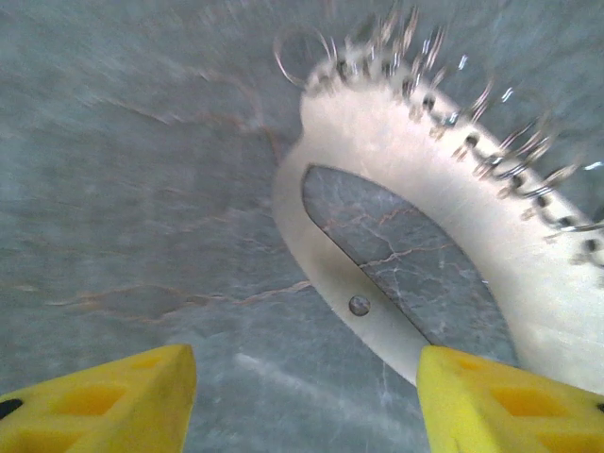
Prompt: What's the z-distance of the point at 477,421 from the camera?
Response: 6.3 centimeters

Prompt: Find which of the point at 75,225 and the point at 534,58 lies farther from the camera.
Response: the point at 75,225

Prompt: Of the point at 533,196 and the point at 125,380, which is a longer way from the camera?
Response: the point at 533,196

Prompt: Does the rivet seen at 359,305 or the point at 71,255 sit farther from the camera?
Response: the point at 71,255

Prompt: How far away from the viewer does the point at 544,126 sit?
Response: 12.1 centimeters

